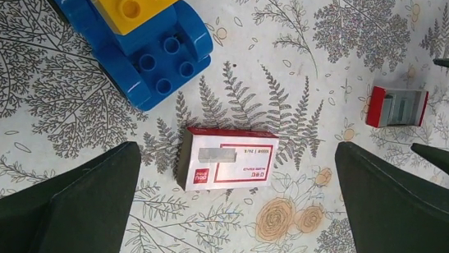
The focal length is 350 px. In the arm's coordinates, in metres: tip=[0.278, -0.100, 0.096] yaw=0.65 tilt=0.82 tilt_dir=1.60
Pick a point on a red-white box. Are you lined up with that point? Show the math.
Red-white box: at (226, 157)
Spot straight below the gripper: (168, 102)
Gap right in the image ~ 0.033 m
Gap up in the image ~ -0.038 m
Image right, in the arm's axes = (cos(yaw), sin(yaw)) = (cos(0.65), sin(0.65)) = (0.796, 0.605)
Image up, in the arm's axes = (-sin(yaw), cos(yaw)) = (-0.605, 0.796)
Move = gap right * image right + gap up * image up = 0.033 * (0.796, 0.605) + (-0.038) * (-0.605, 0.796) = (0.049, -0.010) m
Target = tip + move = (0.278, -0.100) + (0.049, -0.010) = (0.327, -0.110) m
Length of the move = sqrt(0.049**2 + (-0.010)**2) = 0.050 m
Lined up (within 0.02 m)? 0.050 >= 0.02, so no
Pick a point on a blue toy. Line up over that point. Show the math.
Blue toy: at (152, 58)
Spot straight below the gripper: (168, 102)
Gap right in the image ~ -0.016 m
Gap up in the image ~ 0.031 m
Image right, in the arm's axes = (cos(yaw), sin(yaw)) = (cos(0.65), sin(0.65)) = (0.796, 0.605)
Image up, in the arm's axes = (-sin(yaw), cos(yaw)) = (-0.605, 0.796)
Move = gap right * image right + gap up * image up = -0.016 * (0.796, 0.605) + 0.031 * (-0.605, 0.796) = (-0.031, 0.015) m
Target = tip + move = (0.278, -0.100) + (-0.031, 0.015) = (0.247, -0.085) m
Length of the move = sqrt((-0.031)**2 + 0.015**2) = 0.034 m
Lined up already (within 0.02 m)? 0.034 >= 0.02, so no
